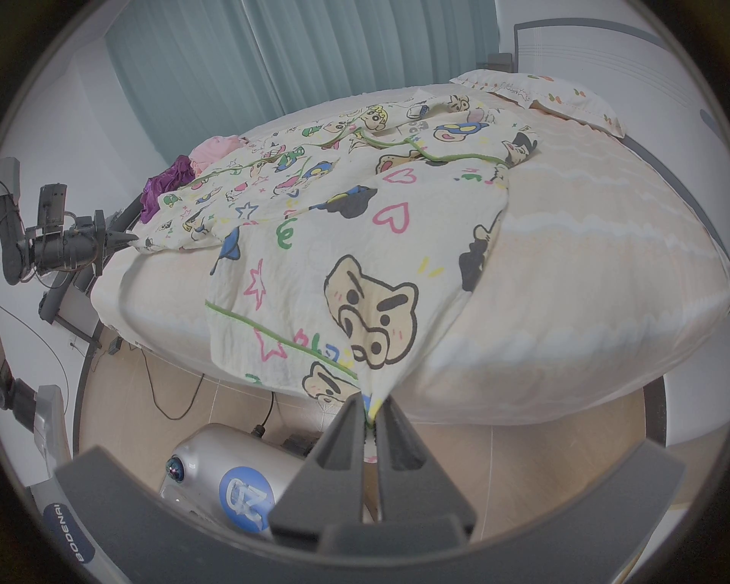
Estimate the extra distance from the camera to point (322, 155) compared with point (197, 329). 7.1 cm
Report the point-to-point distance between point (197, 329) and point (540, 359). 21.9 cm
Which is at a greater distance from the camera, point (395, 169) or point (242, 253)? point (395, 169)
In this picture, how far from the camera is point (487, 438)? 33.3 cm
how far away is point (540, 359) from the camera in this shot 7.0 cm
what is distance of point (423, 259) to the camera 8.8 cm
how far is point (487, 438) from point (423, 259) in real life 48.7 cm
